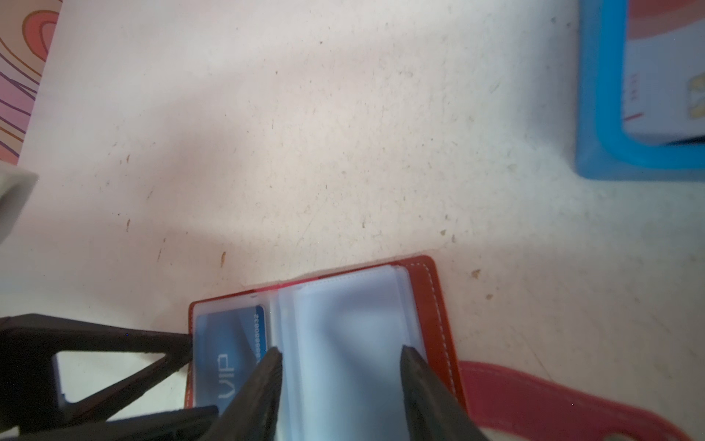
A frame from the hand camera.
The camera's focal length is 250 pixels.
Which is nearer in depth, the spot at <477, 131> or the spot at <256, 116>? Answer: the spot at <477, 131>
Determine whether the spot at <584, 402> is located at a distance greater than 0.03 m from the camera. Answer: yes
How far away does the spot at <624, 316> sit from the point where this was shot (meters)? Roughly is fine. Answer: 0.08 m
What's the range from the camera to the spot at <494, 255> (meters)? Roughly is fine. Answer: 0.10 m
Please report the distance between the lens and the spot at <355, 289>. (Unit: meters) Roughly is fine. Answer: 0.12 m
